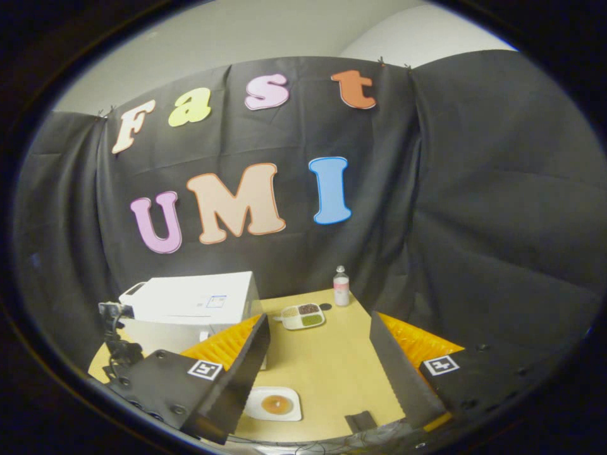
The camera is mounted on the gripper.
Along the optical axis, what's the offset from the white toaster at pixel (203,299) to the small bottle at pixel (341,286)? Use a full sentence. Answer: The additional distance from the camera to the small bottle at pixel (341,286), beyond the white toaster at pixel (203,299), is 23.7 cm.
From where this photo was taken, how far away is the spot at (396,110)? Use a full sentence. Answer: From where the picture was taken, the spot at (396,110) is about 72.8 cm away.
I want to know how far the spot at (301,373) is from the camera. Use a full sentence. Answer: The camera is separated from the spot at (301,373) by 41.5 cm.
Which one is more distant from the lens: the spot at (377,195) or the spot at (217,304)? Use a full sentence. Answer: Out of the spot at (377,195) and the spot at (217,304), the one further from the camera is the spot at (377,195).
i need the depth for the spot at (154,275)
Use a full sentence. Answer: The spot at (154,275) lies at roughly 72.5 cm from the camera.
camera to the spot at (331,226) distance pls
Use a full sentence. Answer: Seen from the camera, the spot at (331,226) lies at a depth of 81.9 cm.
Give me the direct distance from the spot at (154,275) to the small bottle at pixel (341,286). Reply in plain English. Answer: Straight-line distance, the spot at (154,275) to the small bottle at pixel (341,286): 83.7 cm.
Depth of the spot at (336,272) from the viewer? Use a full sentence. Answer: The distance between the lens and the spot at (336,272) is 84.8 cm.
